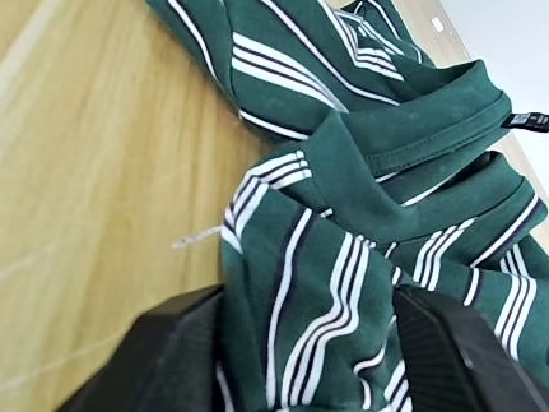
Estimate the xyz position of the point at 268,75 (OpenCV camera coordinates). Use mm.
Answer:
(-3, -52, 167)

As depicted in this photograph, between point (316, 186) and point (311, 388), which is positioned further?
point (316, 186)

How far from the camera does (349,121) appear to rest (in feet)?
0.573

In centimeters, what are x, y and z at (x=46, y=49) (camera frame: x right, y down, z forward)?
(-7.2, -4.9, 13.2)

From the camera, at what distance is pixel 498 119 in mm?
192

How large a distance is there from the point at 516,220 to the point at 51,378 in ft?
0.678

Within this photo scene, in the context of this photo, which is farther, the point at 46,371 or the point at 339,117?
the point at 339,117

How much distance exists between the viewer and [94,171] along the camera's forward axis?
0.118m

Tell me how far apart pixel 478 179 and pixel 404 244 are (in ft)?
0.183

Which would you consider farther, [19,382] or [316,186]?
[316,186]

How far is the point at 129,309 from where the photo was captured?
0.325 ft

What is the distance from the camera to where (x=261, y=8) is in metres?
0.171

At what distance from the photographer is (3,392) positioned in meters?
0.076

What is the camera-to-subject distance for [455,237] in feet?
0.613

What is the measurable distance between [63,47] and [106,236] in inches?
2.74

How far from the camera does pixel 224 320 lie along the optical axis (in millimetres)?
98

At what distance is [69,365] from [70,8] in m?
0.124
